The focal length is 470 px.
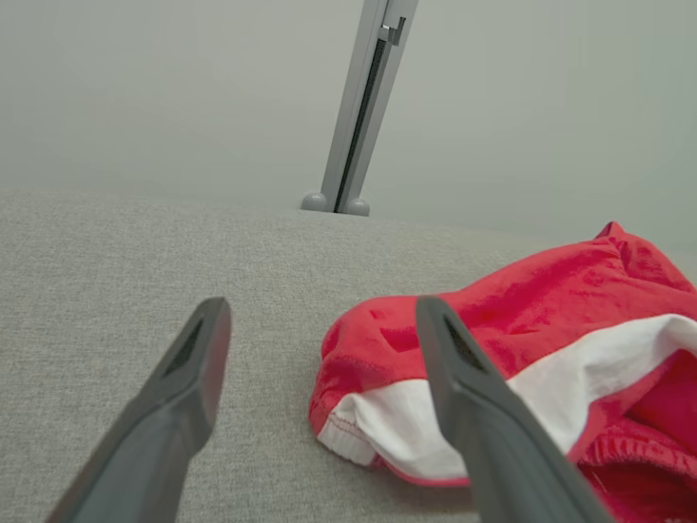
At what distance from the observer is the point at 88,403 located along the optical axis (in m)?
0.179

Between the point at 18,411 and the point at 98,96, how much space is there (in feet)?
1.699

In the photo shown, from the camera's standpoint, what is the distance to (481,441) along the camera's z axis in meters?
0.071

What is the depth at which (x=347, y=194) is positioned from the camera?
2.438ft

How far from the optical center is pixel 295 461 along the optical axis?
7.04 inches

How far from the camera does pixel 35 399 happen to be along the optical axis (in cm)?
17.4

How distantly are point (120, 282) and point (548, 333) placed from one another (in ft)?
0.716

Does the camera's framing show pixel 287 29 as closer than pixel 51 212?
No

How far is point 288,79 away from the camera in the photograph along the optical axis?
24.41 inches

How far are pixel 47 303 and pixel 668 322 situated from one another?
277mm

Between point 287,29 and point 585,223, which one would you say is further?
point 585,223

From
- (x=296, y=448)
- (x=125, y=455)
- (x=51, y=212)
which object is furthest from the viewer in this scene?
(x=51, y=212)

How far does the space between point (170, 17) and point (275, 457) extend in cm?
54.8

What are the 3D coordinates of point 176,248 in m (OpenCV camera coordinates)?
(-0.107, -0.008, 0.290)

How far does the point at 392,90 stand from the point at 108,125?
379mm

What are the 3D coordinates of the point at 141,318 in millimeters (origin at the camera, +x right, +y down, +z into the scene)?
(-101, 28, 225)

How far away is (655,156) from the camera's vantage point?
0.826 meters

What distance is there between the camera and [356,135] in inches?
27.75

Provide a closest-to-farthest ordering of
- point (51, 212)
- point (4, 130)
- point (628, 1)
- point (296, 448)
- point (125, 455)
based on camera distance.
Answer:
point (125, 455)
point (296, 448)
point (51, 212)
point (4, 130)
point (628, 1)

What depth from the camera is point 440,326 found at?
0.306 feet

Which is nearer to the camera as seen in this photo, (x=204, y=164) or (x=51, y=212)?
(x=51, y=212)

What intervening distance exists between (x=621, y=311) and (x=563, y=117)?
577mm

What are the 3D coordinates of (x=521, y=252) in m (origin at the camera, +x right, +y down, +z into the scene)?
(0.151, -0.008, 0.412)
